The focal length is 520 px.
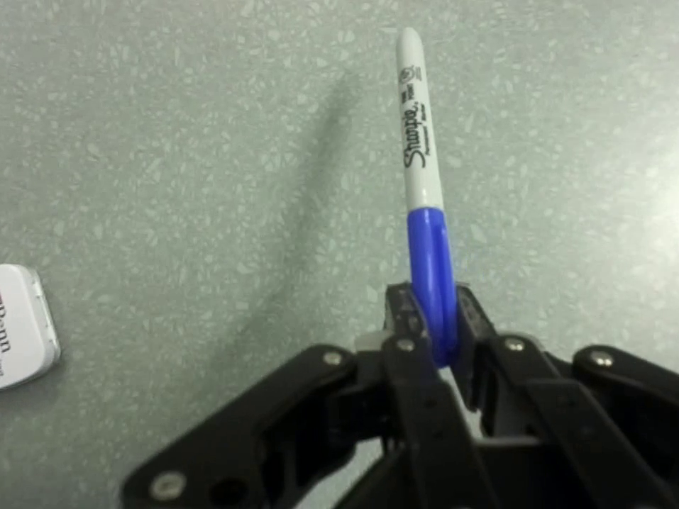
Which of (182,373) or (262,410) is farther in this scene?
(182,373)

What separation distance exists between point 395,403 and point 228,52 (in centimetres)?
21.7

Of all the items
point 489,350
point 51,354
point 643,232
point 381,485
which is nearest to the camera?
point 381,485

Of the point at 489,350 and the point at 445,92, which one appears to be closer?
the point at 489,350

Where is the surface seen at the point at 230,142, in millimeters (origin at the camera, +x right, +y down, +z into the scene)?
(-55, -56, 259)

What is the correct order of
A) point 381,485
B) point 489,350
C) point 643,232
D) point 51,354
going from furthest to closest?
point 51,354
point 643,232
point 489,350
point 381,485

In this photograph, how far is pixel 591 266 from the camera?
9.42 inches

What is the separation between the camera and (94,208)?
0.874 feet

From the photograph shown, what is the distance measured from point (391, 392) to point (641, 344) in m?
0.180

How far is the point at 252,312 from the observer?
0.256 metres

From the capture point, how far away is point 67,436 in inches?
10.41

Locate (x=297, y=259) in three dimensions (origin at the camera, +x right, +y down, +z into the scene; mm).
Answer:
(-21, 3, 254)

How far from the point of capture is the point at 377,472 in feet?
0.296

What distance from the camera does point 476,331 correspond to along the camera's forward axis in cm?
13.7

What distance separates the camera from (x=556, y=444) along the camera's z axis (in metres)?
0.087

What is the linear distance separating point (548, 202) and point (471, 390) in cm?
13.3

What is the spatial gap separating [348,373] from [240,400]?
2.5 cm

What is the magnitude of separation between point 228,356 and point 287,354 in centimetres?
3.0

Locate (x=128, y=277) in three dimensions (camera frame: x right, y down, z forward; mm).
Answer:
(-108, 12, 263)

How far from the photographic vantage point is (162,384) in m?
0.260

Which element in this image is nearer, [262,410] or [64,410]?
[262,410]

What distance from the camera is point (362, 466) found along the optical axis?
24.8 cm
